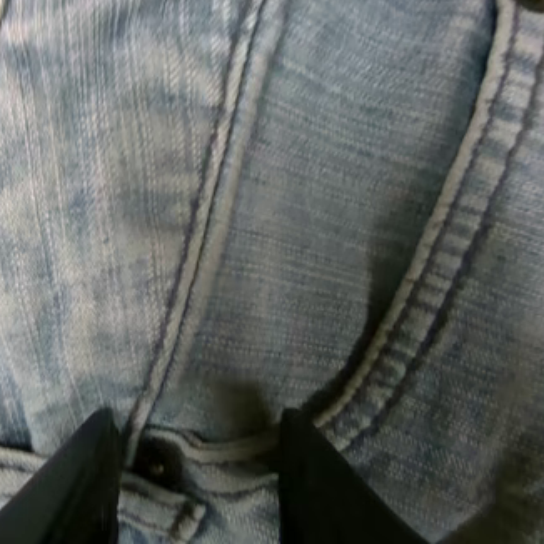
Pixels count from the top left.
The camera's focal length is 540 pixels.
Which vertical image direction should the gripper follow to line up with the denim located at (241, 182)?
Up.

Does a 3 in forward stroke of the gripper leave the fingertips short of the denim located at (241, 182)? (Y/N)
N.

